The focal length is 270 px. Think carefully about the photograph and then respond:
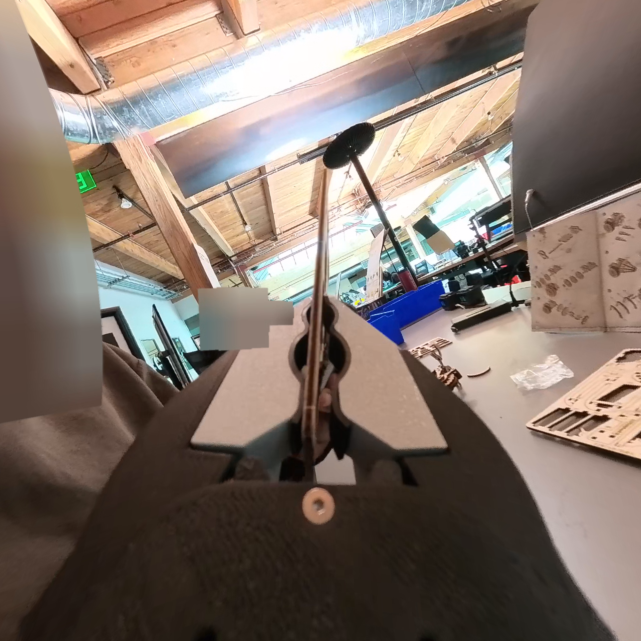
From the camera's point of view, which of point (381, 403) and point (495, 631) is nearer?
point (495, 631)

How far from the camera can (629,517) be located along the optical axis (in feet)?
0.523

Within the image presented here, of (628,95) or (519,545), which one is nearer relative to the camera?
(519,545)

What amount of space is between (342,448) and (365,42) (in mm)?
2958

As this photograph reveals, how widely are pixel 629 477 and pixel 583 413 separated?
0.242 feet

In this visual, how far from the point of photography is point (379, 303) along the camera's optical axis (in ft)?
4.291

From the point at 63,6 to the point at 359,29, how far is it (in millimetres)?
1942

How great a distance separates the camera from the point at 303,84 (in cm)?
242.6

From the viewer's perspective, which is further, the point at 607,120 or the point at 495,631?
the point at 607,120

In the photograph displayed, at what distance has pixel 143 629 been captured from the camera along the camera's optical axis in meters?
0.037

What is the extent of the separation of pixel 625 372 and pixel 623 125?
32.1 centimetres

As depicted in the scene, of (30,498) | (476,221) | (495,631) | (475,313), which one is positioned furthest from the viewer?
(476,221)

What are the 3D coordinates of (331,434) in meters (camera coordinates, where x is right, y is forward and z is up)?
(0.003, 0.083, -0.035)

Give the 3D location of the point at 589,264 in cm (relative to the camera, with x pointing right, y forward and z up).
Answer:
(36.8, 36.7, 7.7)

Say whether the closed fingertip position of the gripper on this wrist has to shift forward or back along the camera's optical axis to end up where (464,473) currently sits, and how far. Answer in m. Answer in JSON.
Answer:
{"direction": "back", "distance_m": 0.094}

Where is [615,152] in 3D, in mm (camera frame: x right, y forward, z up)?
(385, 351, 220)

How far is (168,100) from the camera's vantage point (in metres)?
1.797

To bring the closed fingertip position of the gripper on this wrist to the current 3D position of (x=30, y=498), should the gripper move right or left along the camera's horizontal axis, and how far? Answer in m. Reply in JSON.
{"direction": "left", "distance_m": 0.204}

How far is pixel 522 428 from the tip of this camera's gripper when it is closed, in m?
0.260

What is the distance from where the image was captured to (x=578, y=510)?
0.175 meters

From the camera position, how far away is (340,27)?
6.236 feet

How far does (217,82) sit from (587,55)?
2.197 metres

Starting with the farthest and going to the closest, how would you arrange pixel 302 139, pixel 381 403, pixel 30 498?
pixel 302 139, pixel 30 498, pixel 381 403

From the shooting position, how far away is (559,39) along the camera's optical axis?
0.445 metres

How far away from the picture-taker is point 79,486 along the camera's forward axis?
215 mm

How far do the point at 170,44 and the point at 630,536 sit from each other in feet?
10.907

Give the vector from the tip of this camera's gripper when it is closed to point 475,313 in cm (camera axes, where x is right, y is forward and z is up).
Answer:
(38.5, 51.7, 0.3)
